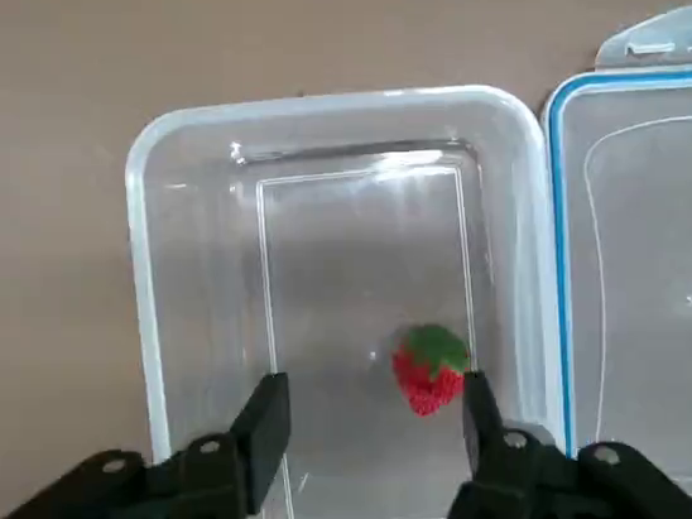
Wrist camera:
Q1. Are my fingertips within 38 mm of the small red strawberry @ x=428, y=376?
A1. no

